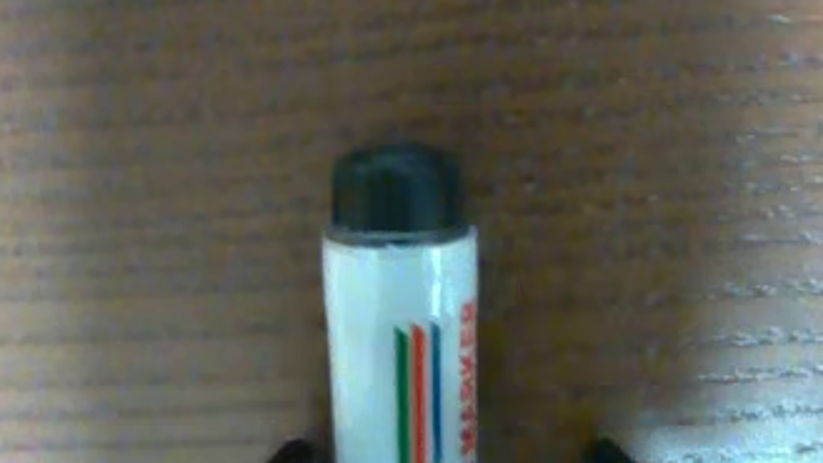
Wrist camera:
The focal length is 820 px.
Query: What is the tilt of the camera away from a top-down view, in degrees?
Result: 14
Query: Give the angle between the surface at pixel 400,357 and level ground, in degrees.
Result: 4
